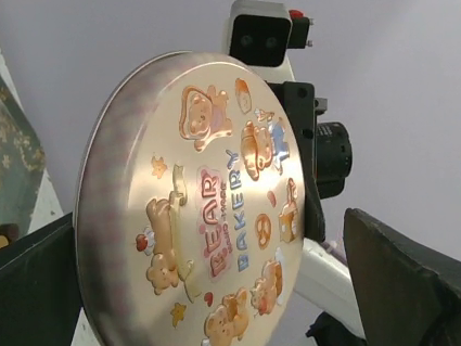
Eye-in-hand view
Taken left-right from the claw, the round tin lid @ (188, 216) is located 1.0 centimeters to the left.
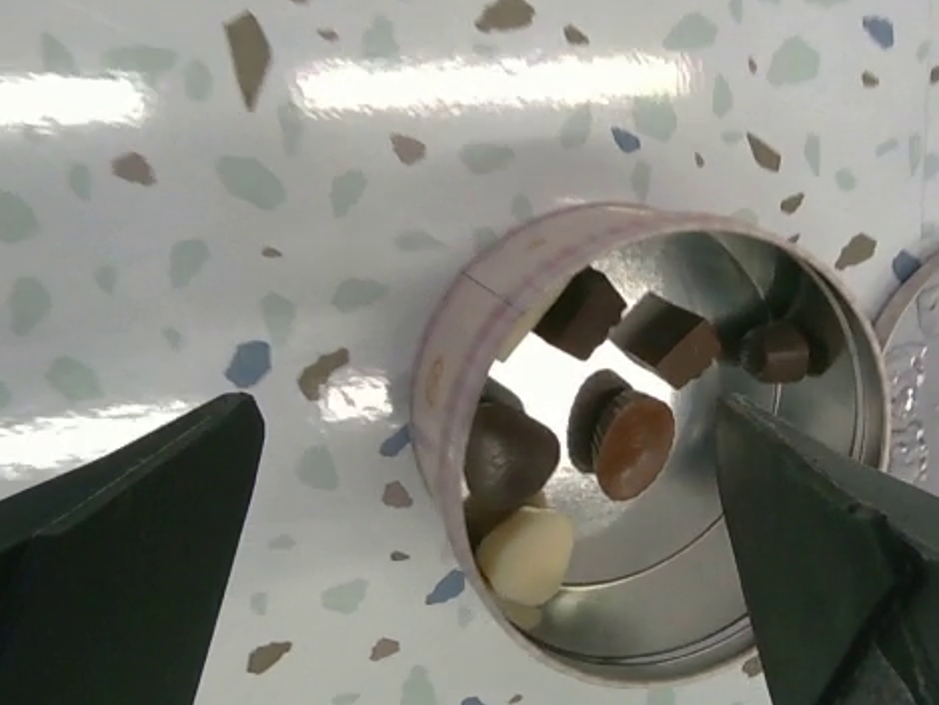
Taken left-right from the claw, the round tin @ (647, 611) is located 5.0 centimeters to the right.
